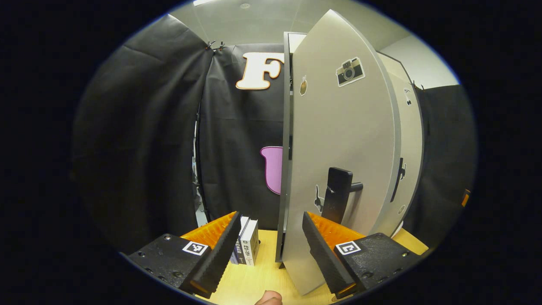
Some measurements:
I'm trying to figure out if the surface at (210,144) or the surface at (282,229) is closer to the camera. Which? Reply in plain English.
The surface at (282,229), it seems.
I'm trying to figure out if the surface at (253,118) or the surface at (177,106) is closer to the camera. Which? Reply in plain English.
The surface at (177,106), it seems.
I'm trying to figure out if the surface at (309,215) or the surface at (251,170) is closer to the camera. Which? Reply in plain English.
The surface at (309,215), it seems.
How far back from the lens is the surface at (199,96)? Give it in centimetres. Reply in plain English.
That's 57.5 cm.
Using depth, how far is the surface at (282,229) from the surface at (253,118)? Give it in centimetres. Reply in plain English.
Looks like 54.9 cm.
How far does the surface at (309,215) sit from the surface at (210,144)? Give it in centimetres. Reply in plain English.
I'd say 61.4 cm.
